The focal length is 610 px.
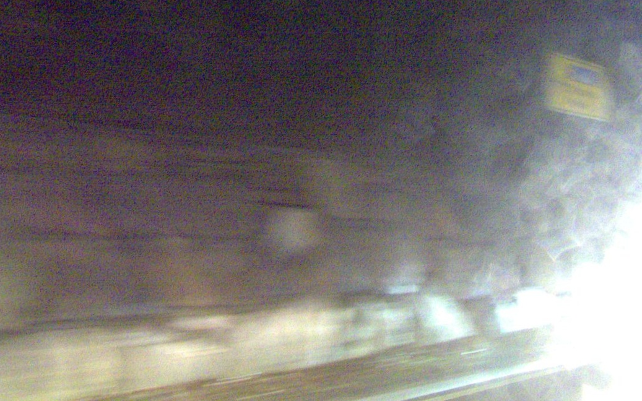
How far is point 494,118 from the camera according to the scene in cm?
1768

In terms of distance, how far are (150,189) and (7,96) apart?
4041mm

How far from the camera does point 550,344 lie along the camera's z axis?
825 cm

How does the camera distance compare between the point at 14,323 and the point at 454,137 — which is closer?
the point at 14,323

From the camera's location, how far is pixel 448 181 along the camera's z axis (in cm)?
858

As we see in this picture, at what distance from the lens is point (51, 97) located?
906 centimetres

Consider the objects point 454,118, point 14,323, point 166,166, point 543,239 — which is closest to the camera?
point 14,323

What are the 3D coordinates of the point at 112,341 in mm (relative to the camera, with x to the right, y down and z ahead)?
(-1803, 1179, 5299)

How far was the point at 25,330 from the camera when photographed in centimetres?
492

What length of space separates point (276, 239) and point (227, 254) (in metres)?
0.62

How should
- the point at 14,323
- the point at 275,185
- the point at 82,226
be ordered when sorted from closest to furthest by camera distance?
the point at 14,323 → the point at 82,226 → the point at 275,185

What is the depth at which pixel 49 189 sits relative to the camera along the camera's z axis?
17.0 ft

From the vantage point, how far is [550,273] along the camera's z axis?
32.1ft

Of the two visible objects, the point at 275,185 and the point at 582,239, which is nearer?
the point at 275,185

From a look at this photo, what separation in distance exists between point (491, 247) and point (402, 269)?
2.00m

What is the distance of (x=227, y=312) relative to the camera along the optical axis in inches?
241

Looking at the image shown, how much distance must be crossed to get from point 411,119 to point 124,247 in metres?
10.0

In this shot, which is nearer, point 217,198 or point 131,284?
point 131,284

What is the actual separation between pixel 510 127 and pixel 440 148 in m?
3.96

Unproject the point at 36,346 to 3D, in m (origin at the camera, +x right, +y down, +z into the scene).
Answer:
(-2.26, 1.12, 4.87)

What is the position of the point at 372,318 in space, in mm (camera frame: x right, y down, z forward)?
(608, 1332, 7118)

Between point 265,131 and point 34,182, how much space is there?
5968mm

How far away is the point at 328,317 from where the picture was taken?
22.2 ft
